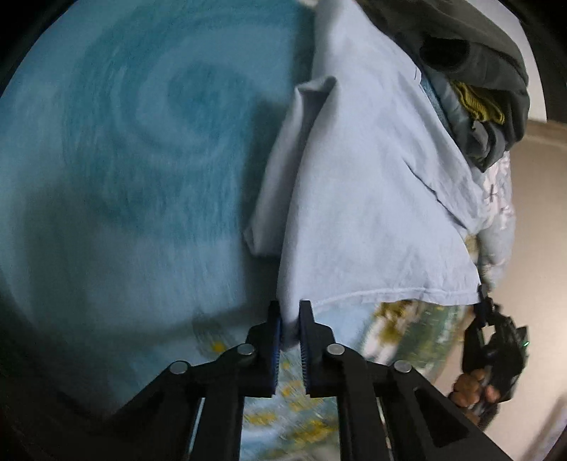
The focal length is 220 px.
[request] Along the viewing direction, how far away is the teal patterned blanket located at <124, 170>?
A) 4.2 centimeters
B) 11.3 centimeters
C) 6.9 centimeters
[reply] C
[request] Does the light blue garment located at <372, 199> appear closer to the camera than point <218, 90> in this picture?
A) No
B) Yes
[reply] A
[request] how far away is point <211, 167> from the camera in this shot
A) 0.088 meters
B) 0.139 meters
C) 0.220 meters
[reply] A
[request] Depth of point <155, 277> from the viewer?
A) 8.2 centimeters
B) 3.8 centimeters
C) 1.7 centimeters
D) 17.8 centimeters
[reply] A
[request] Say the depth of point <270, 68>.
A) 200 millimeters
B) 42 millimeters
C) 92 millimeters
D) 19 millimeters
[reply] C
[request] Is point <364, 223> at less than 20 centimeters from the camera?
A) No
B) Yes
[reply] B
